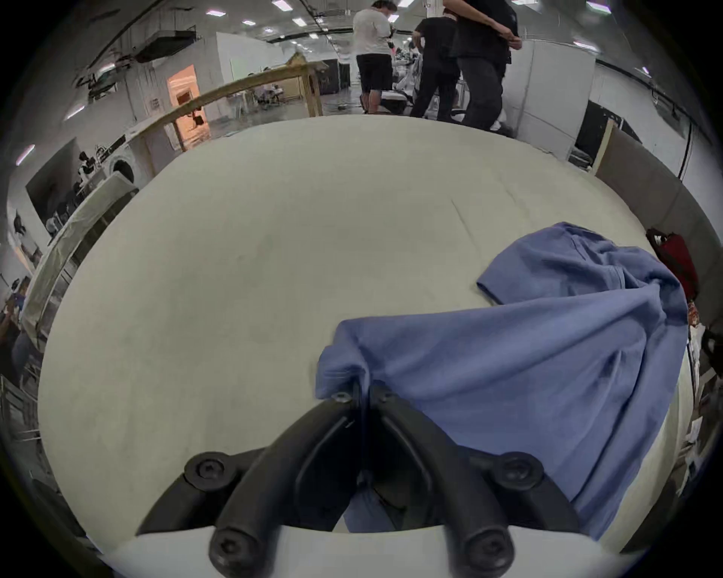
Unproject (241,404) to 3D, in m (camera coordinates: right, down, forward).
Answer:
(-0.074, 0.071, 0.107)

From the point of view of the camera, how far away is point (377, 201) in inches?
8.83

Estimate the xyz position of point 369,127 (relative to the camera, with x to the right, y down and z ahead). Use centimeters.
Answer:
(1.9, -42.4, 45.4)

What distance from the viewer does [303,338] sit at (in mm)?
134

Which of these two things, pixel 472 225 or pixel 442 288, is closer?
pixel 442 288

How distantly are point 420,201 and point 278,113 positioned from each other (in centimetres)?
523.9

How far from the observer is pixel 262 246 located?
18.7cm

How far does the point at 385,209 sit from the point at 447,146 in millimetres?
309

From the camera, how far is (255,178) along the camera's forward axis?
0.284 m

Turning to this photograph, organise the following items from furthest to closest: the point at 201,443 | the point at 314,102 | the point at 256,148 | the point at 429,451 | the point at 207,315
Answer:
the point at 314,102, the point at 256,148, the point at 207,315, the point at 201,443, the point at 429,451

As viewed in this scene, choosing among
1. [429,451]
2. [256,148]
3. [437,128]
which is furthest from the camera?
[437,128]

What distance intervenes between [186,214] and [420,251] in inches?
13.33

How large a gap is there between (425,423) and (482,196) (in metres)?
0.280

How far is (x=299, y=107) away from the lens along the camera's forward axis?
3548 millimetres

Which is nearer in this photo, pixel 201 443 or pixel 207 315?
pixel 201 443

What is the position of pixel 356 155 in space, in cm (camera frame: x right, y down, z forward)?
(-0.9, -22.6, 31.4)

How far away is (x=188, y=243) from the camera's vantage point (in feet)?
0.657

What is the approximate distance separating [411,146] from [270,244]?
336mm

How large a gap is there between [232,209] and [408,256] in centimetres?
22.8

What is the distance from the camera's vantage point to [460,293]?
15.1 cm

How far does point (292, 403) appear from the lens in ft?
0.362

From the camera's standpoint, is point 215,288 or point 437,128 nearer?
point 215,288

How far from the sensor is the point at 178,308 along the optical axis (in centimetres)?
14.7
